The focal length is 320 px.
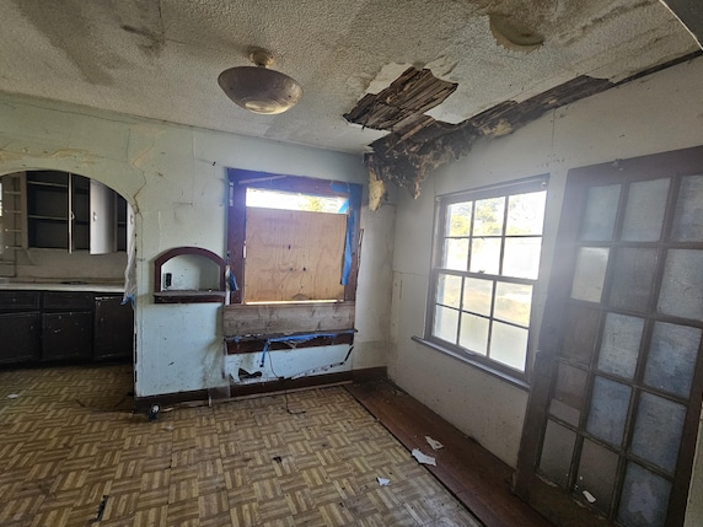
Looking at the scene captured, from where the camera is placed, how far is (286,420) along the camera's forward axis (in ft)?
8.61

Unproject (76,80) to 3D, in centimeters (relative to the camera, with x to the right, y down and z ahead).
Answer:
(-175, -116, 194)

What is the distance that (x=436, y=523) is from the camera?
1747 mm

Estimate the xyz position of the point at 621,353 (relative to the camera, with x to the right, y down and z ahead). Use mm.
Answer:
(1357, 457, 1696)

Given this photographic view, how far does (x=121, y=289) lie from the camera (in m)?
3.50

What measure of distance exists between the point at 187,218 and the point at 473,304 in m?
2.53

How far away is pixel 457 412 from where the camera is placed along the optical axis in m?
2.66

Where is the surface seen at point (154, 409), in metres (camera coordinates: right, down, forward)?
(-1.59, 1.17, 2.46)

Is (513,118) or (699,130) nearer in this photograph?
(699,130)

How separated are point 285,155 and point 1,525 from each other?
3.01m

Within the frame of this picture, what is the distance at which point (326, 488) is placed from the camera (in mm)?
1920

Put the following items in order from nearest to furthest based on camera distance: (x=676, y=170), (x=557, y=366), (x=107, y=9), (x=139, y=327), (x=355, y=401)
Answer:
(x=107, y=9) → (x=676, y=170) → (x=557, y=366) → (x=139, y=327) → (x=355, y=401)

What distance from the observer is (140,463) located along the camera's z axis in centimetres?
198

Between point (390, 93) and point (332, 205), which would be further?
point (332, 205)

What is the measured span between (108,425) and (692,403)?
349cm

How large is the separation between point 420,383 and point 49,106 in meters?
3.80

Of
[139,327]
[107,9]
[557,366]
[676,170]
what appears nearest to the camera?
[107,9]

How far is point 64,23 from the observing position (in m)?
1.42

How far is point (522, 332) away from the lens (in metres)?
2.29

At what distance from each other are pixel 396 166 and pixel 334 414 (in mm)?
2406

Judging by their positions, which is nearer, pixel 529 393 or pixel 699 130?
pixel 699 130

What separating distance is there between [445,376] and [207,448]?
1.96 m

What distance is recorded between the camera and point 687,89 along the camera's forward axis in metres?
1.57
